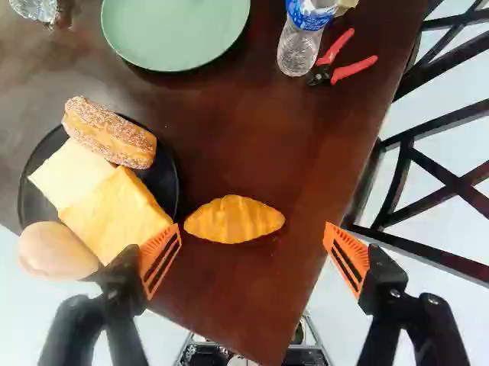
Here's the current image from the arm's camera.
Seen from the camera, the offset of the black plate seen at (166, 183) from the croissant seen at (235, 219) is 4.4 in left, 2.0 in up and 1.5 in forward.
The plastic bottle, when compared with the black plate seen at (166, 183) in the photo, sits on the right.
For the plastic bottle to get to the green plate seen at (176, 30), it must be dragged across the image to the left.
